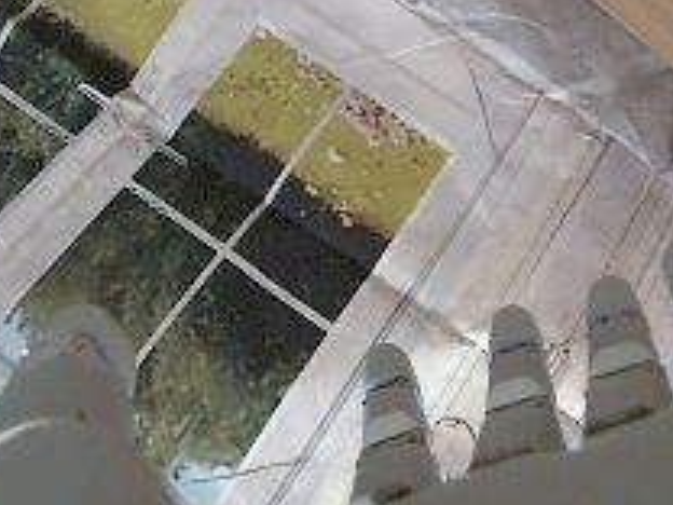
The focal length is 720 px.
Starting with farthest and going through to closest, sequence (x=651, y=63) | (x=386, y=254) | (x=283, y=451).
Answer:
(x=651, y=63) > (x=386, y=254) > (x=283, y=451)

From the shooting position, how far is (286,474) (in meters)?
0.379

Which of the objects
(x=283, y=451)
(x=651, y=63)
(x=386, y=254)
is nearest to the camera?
(x=283, y=451)

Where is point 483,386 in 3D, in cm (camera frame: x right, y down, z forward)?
(8.3, 6.9, 39.0)

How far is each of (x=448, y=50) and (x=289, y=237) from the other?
0.494ft

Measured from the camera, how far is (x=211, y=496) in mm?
377

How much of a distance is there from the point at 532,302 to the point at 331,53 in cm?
19.2

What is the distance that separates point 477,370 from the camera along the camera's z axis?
39.2cm

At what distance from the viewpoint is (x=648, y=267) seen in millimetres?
422

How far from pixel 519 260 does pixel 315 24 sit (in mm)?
190

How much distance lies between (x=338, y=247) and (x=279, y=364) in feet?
0.234

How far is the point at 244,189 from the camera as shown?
17.25 inches

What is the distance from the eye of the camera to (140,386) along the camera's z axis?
1.284 ft

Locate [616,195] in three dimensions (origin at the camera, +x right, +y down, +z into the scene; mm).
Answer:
(174, -32, 431)

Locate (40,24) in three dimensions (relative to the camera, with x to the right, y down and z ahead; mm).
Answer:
(-182, -130, 475)

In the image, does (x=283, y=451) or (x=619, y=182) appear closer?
(x=283, y=451)

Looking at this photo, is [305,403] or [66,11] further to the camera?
[66,11]

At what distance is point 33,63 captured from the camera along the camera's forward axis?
1.537 ft

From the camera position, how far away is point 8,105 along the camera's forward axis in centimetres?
46.4

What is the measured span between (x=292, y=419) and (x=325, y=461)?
0.088 ft

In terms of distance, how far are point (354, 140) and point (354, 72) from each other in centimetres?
4.5

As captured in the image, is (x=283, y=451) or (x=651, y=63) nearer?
(x=283, y=451)

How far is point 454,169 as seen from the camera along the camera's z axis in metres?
0.434
